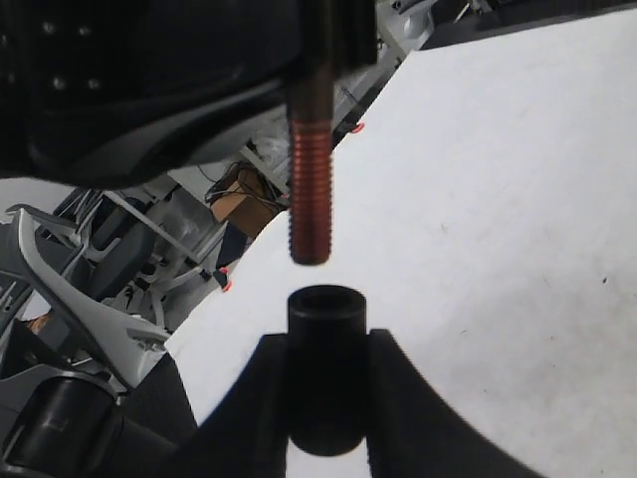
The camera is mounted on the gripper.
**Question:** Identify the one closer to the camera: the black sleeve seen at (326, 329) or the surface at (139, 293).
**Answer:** Closer: the black sleeve seen at (326, 329)

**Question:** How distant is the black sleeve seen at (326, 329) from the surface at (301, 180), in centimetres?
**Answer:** approx 3.1 centimetres

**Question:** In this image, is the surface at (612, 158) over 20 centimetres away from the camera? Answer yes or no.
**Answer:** yes

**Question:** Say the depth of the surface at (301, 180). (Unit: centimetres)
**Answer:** 10.2 centimetres.

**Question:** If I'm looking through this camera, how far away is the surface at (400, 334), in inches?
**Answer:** Maybe 16.7 inches.

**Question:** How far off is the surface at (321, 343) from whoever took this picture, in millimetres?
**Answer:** Estimated at 100 millimetres.

